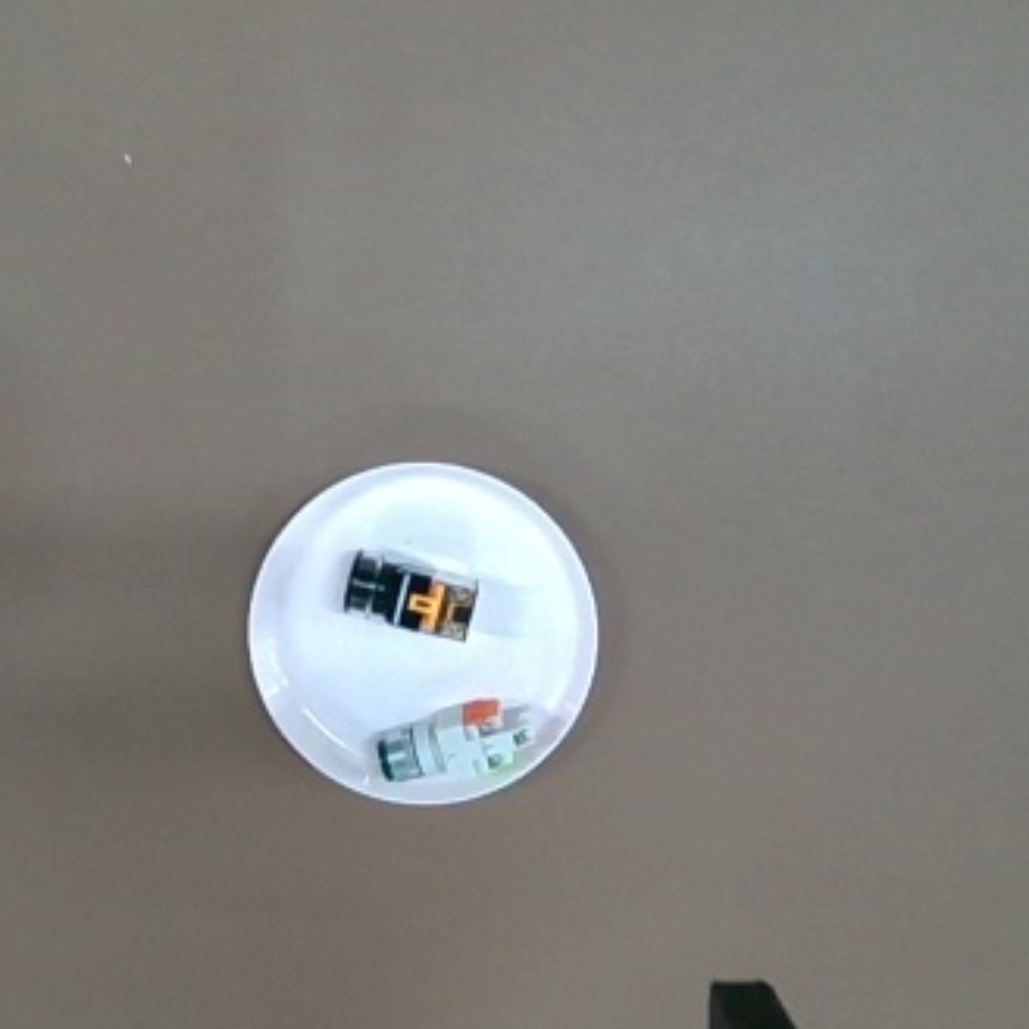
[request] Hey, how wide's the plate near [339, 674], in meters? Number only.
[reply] 0.184
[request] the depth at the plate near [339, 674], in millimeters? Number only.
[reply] 657
